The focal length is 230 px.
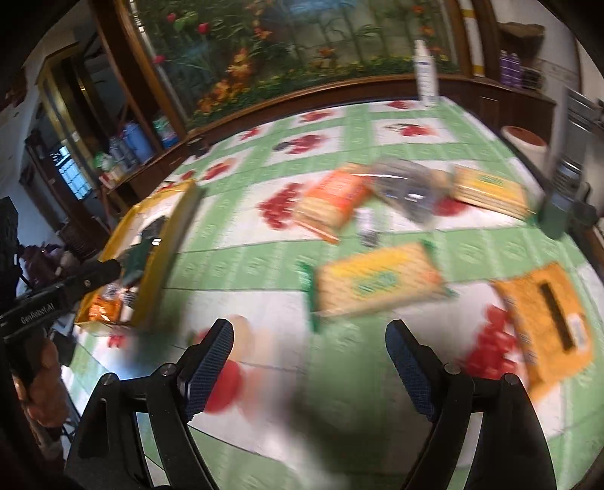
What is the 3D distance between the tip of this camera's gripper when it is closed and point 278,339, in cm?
5.2

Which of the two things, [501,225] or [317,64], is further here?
[317,64]

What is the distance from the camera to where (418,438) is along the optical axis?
96mm

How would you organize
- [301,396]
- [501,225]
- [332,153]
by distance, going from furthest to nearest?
1. [332,153]
2. [501,225]
3. [301,396]

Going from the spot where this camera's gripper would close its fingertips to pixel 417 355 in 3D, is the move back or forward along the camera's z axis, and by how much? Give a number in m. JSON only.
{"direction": "back", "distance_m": 0.050}

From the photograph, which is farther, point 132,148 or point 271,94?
point 132,148

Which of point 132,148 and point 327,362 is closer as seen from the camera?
point 327,362

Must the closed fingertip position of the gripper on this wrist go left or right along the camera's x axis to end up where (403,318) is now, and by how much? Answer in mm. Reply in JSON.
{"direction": "right", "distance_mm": 66}

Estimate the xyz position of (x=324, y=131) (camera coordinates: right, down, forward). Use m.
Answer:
(0.033, -0.258, 0.417)

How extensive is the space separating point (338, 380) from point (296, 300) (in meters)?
0.073

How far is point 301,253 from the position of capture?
0.718 ft

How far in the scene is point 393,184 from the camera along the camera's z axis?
0.193 metres

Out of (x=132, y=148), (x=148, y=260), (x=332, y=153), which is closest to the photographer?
(x=148, y=260)

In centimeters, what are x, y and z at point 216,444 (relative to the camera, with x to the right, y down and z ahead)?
(-6.8, 13.8, 12.2)

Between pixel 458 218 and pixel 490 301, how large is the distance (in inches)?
3.62

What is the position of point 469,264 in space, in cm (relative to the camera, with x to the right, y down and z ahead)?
(13.1, 0.3, 15.7)

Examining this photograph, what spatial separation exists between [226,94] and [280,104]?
13.89 inches

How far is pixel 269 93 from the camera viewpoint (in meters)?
1.055

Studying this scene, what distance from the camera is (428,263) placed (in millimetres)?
150

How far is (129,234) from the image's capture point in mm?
374

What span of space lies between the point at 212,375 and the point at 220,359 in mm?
11

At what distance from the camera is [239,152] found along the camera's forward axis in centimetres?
49.0

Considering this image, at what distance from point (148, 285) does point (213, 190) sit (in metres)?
0.224

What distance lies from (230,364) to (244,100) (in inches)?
55.26

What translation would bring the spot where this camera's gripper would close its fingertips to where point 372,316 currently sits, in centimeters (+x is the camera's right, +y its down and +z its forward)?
(4.4, 0.4, 3.0)

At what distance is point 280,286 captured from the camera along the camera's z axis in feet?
0.658

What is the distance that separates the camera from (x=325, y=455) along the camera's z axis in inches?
4.13
